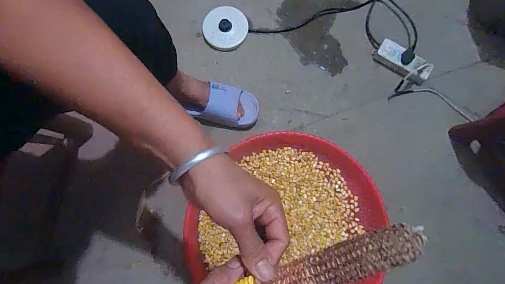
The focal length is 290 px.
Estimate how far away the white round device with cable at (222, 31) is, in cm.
78.2
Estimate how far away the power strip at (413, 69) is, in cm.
76.8
